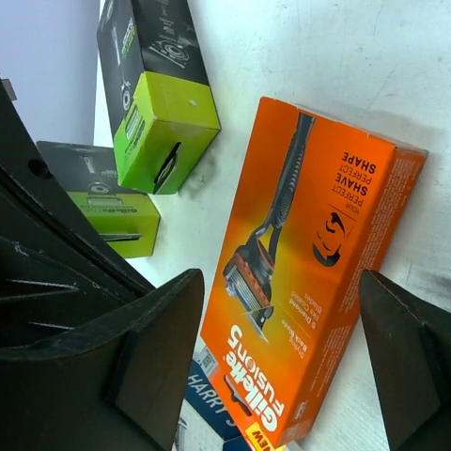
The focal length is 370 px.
<question>Seen through the back of a slide of this image, which side holds the orange pack, left or right?</question>
<answer>left</answer>
<question>Which way should the green box near <125, 216> slide to reach the farther side edge of the photo, right or left?</question>
<answer>right</answer>
<question>Moving the orange pack away from the photo's centre by pushing: which side is the pusher on, right or left?</question>
<answer>left</answer>
